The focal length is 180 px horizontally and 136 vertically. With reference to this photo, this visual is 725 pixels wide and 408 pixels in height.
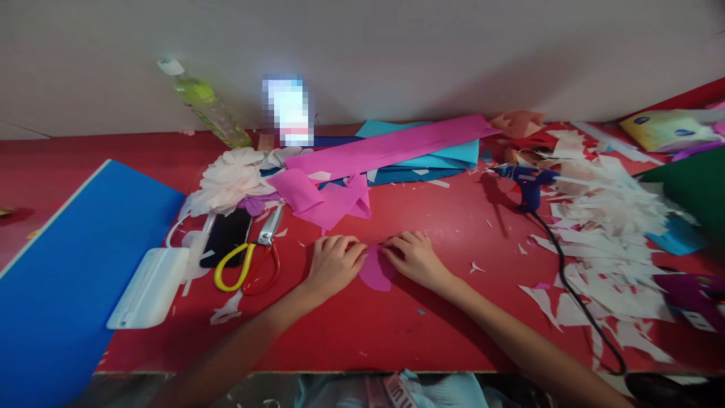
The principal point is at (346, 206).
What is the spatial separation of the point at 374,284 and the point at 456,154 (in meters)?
0.396

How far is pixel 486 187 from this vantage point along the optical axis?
396 mm

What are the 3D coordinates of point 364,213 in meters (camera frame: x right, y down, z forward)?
(0.037, 0.020, 0.362)

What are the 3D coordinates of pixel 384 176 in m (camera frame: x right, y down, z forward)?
(0.088, -0.089, 0.406)

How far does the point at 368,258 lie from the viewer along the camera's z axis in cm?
31.9

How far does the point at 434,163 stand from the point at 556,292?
1.206ft

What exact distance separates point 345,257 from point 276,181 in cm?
26.0

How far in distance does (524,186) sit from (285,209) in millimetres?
480

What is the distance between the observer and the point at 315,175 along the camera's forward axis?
0.392m

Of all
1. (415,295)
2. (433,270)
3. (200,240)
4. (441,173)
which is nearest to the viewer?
(433,270)

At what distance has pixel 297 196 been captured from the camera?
0.368 m

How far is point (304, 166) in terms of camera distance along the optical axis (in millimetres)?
402

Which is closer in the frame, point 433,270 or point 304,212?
point 433,270

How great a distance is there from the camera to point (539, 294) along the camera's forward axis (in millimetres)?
292

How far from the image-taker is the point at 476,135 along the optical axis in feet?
1.321

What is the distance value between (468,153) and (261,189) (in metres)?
0.468

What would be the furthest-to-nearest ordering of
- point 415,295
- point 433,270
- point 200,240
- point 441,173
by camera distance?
1. point 441,173
2. point 200,240
3. point 415,295
4. point 433,270

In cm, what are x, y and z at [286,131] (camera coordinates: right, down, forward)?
(-15.2, -25.3, 45.7)

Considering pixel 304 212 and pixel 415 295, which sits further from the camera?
pixel 304 212

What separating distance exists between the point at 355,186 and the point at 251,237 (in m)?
0.247

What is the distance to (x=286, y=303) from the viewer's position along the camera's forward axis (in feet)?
0.824

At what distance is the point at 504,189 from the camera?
0.393 m

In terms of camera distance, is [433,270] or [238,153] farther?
[238,153]
